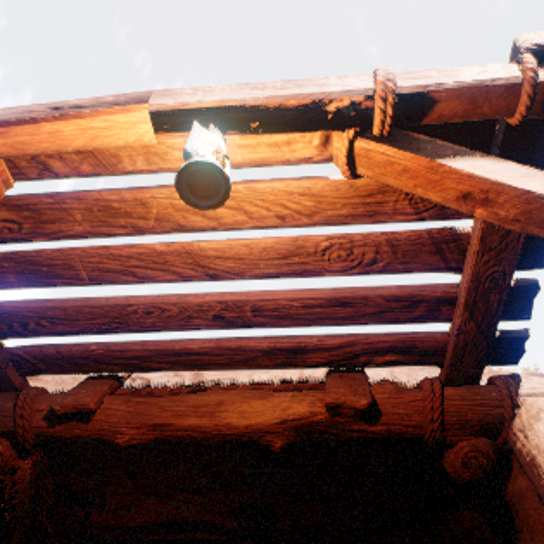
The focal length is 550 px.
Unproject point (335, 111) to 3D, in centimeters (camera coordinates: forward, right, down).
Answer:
(281, 30, -73)

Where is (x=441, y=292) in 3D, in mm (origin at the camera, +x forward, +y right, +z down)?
(3893, 1168, 164)

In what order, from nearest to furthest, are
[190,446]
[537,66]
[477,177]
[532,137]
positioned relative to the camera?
1. [477,177]
2. [537,66]
3. [532,137]
4. [190,446]

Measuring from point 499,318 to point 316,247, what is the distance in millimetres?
1375

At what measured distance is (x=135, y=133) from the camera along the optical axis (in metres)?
2.92

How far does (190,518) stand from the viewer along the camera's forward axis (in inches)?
229

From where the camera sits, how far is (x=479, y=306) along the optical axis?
3.78 m

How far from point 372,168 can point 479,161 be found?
0.51 m

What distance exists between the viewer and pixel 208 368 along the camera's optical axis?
444 centimetres

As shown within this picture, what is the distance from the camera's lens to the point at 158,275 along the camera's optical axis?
3896 mm

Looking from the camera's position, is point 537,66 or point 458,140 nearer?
point 537,66

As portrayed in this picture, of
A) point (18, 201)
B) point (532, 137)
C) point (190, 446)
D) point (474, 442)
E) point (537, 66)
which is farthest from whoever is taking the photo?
point (190, 446)

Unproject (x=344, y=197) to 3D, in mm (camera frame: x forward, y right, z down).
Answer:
(3482, 432, -418)

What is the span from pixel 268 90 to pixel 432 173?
87cm

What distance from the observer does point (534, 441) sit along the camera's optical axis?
3.52 metres

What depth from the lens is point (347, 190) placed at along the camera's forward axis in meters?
3.45

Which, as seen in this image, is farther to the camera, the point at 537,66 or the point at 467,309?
the point at 467,309

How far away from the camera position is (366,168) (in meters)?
2.91

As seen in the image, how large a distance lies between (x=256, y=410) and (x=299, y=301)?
3.02 feet

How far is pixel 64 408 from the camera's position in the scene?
13.5ft

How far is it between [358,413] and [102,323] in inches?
80.8

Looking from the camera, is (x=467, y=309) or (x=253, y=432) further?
(x=253, y=432)

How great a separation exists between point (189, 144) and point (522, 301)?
8.58ft
